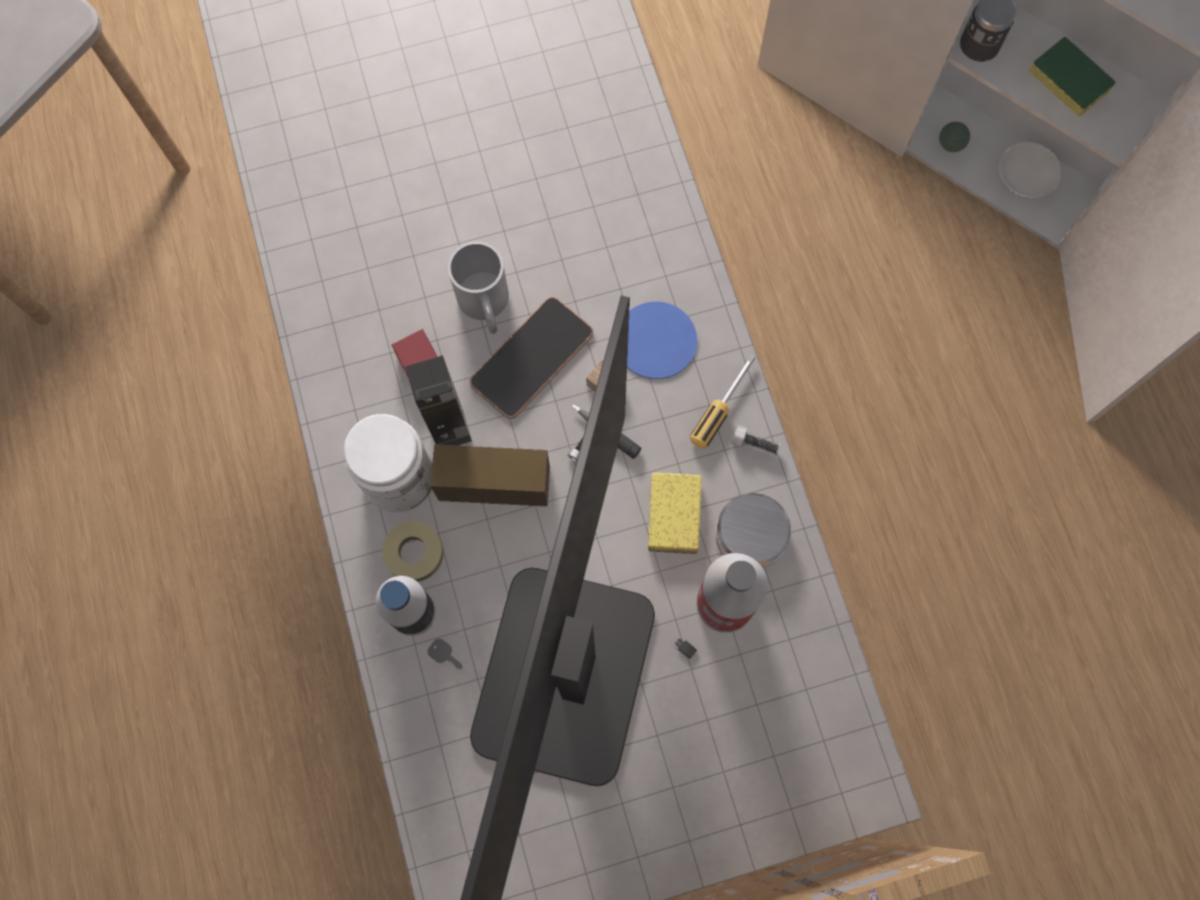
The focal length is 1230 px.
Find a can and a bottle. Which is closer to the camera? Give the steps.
Can: at (753, 528), depth ≈ 140.7 cm
Bottle: at (731, 592), depth ≈ 126.2 cm
Comparison: 126.2 < 140.7
Answer: bottle
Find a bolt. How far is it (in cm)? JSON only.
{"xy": [753, 441], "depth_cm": 145.4}
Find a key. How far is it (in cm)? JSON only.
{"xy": [442, 653], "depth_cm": 140.2}
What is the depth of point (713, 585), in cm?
128.1
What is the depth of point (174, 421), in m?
2.211
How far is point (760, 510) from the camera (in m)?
1.413
